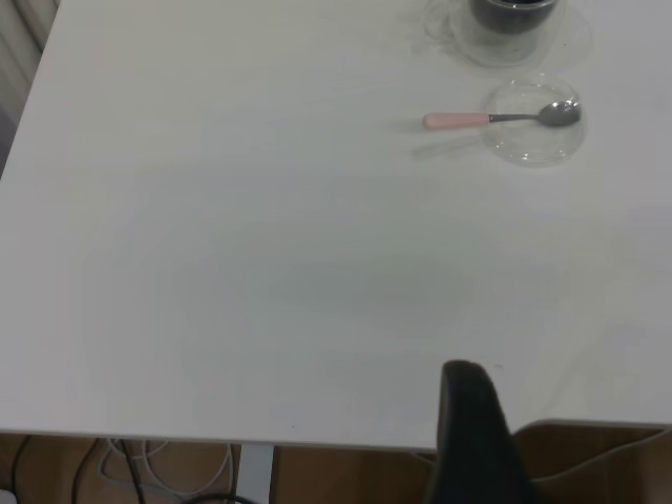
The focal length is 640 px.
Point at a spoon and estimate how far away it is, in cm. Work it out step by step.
Pixel: (561, 112)
Opposite edges: (424, 127), (580, 111)
Size in pixels = sqrt((580 - 424)^2 + (127 - 111)^2) = 157 px
Physical size ≈ 13.2 cm
Depth = focal length * physical size / size in pixels = 640 * 13.2 / 157 = 53.8 cm
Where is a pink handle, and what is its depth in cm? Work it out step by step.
Pixel: (433, 121)
Opposite edges: (423, 121), (488, 121)
Size in pixels = 488 - 423 = 65 px
Physical size ≈ 5.5 cm
Depth = focal length * physical size / size in pixels = 640 * 5.5 / 65 = 54.2 cm
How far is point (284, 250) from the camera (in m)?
0.51
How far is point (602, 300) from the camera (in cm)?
48.4
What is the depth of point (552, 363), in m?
0.47
